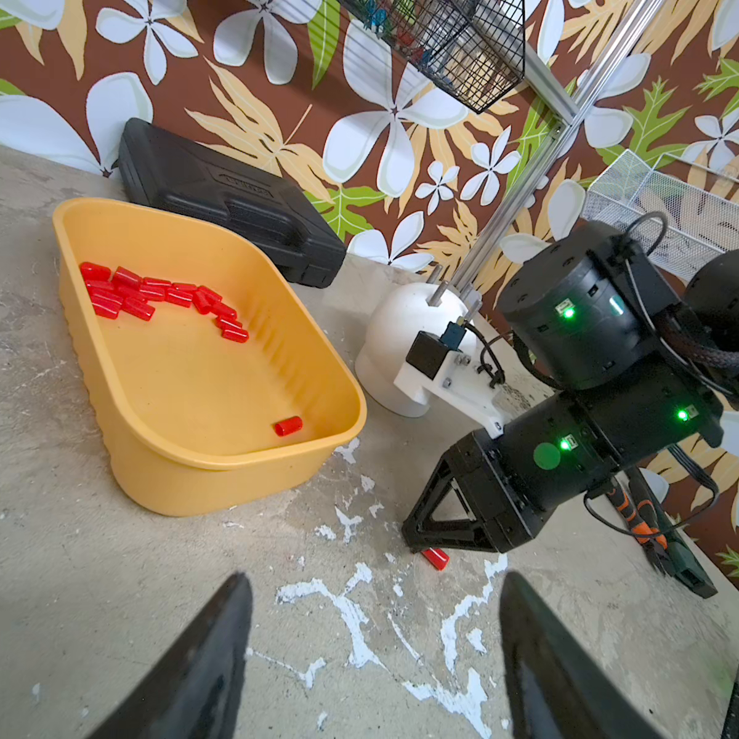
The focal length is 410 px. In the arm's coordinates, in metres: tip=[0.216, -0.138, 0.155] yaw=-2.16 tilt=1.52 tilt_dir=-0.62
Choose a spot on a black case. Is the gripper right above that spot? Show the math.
Black case: pixel (177, 175)
Going straight down, the gripper lands: below the picture
Gap right in the picture ≈ -0.194 m
Gap up in the picture ≈ 0.395 m
Picture right, in the arm's axes = (cos(yaw), sin(yaw)) = (cos(-2.16), sin(-2.16)) = (-0.556, -0.831)
Picture up, in the arm's axes = (-sin(yaw), cos(yaw)) = (0.831, -0.556)
Move = gap right × picture right + gap up × picture up = -0.194 × (-0.556, -0.831) + 0.395 × (0.831, -0.556) = (0.436, -0.058) m
Goal = tip + move = (0.216, -0.138) + (0.436, -0.058) = (0.652, -0.196) m
Length of the move = √(0.436² + (-0.058)²) = 0.440 m
Lined up (within 0.02 m)? 0.440 ≥ 0.02, so no
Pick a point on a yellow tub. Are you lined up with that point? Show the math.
Yellow tub: pixel (189, 396)
Going straight down, the gripper lands: below the picture
Gap right in the picture ≈ -0.080 m
Gap up in the picture ≈ 0.193 m
Picture right, in the arm's axes = (cos(yaw), sin(yaw)) = (cos(-2.16), sin(-2.16)) = (-0.556, -0.831)
Picture up, in the arm's axes = (-sin(yaw), cos(yaw)) = (0.831, -0.556)
Move = gap right × picture right + gap up × picture up = -0.080 × (-0.556, -0.831) + 0.193 × (0.831, -0.556) = (0.205, -0.041) m
Goal = tip + move = (0.216, -0.138) + (0.205, -0.041) = (0.421, -0.179) m
Length of the move = √(0.205² + (-0.041)²) = 0.209 m
Lined up (within 0.02 m)? 0.209 ≥ 0.02, so no
